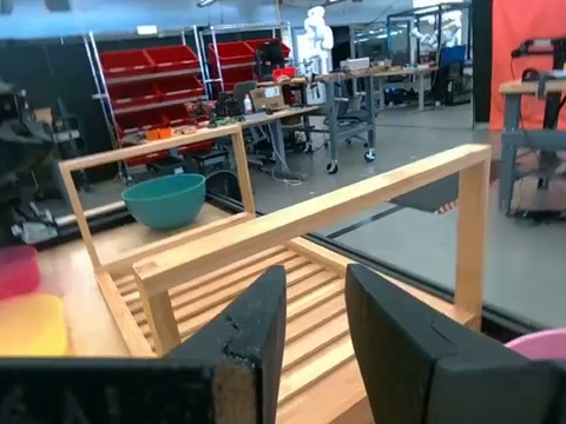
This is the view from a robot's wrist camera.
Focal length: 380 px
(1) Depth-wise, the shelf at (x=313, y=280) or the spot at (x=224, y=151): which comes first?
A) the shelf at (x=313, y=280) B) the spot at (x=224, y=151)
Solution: A
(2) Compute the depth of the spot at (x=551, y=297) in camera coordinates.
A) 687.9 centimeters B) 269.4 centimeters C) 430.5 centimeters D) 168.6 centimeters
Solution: D
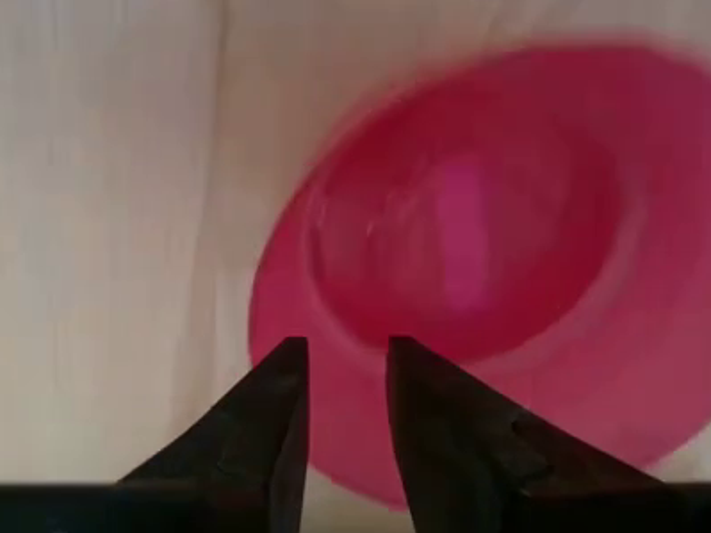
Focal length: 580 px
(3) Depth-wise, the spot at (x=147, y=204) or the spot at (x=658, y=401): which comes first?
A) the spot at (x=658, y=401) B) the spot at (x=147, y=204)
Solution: B
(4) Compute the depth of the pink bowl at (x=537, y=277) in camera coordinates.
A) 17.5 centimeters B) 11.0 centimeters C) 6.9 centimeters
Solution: A
